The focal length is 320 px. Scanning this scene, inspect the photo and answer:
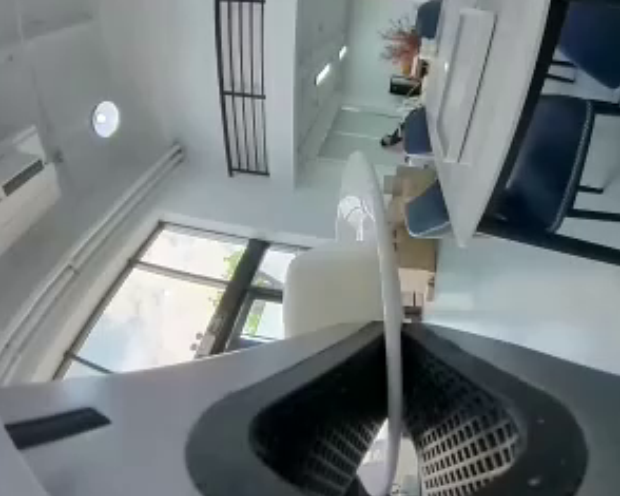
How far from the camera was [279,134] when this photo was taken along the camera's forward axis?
5506mm

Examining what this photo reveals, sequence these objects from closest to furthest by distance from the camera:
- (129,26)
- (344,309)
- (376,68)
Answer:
(344,309), (129,26), (376,68)

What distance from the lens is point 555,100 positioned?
0.67m

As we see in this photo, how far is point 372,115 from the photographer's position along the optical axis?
6.97 metres

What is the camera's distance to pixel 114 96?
5.12m

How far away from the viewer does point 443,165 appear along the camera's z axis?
33.79 inches

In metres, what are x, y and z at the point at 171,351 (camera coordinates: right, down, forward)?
(-1.911, 1.443, 4.518)

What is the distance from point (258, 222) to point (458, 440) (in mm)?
5590

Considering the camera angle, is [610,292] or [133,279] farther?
[133,279]

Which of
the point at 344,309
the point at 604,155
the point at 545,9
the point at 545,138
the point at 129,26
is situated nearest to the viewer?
the point at 344,309

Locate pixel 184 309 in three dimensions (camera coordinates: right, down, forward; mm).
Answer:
(-1855, 928, 4902)

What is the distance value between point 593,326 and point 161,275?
550.6cm

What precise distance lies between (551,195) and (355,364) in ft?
2.94

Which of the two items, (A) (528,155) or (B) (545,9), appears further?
(A) (528,155)

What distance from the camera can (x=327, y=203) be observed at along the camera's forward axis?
5.76 metres

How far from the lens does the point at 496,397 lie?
63 mm

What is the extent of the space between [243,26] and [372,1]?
2.79 metres

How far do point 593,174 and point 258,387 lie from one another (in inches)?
57.27

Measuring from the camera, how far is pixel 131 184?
577.4 centimetres

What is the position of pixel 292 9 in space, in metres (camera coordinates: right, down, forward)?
(-0.436, -3.337, 3.836)

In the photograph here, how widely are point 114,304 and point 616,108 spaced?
597.1 centimetres

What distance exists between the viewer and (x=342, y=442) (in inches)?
3.73

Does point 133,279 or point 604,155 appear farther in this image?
point 133,279
